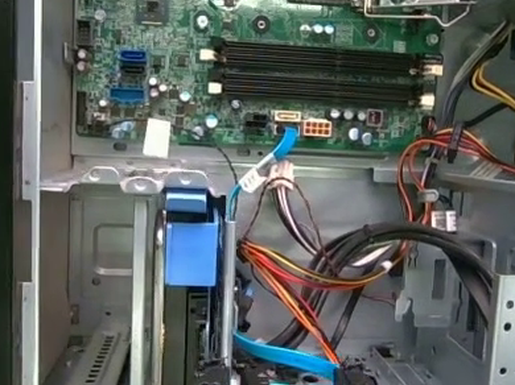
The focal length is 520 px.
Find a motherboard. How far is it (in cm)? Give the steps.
Location: (225, 25)
Edges: (77, 5), (422, 10)
Apparent size = √((422 − 77)² + (10 − 5)²) = 345 px
Actual size ≈ 23.1 cm
Distance = focal length × actual size ÷ apparent size = 520 × 23.1 ÷ 345 = 34.8 cm
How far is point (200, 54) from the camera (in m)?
0.331
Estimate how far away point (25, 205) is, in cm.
19.9
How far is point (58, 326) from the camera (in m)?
0.325
